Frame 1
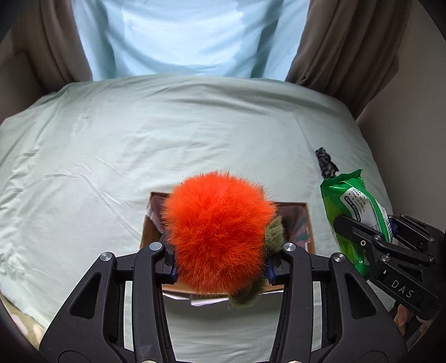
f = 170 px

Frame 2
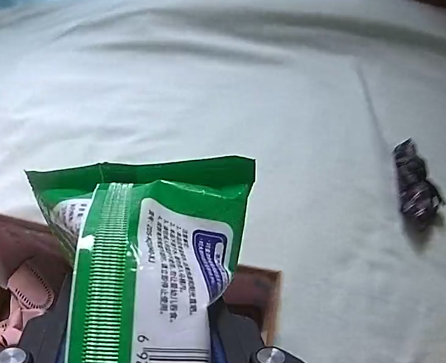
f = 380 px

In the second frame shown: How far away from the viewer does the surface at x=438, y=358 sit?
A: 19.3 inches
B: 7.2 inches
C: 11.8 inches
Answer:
C
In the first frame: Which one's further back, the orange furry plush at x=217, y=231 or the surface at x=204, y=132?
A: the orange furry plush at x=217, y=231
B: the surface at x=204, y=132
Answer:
B
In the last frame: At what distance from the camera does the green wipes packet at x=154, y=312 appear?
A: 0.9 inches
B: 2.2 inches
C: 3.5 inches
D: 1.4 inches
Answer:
C
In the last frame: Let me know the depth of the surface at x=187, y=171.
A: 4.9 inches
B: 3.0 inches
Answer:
A
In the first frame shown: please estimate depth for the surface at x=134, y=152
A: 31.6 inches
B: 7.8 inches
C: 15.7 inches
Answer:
C
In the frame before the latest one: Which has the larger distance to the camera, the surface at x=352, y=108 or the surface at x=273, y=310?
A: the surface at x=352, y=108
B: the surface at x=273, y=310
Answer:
A
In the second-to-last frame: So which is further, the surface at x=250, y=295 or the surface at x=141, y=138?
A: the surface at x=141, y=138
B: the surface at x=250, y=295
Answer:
A
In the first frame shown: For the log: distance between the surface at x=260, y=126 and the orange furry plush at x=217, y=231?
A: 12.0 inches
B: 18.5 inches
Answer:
B
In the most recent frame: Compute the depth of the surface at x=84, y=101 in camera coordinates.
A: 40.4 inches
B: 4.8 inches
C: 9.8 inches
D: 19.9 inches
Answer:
D
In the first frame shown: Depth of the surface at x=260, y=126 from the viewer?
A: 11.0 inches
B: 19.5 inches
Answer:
B
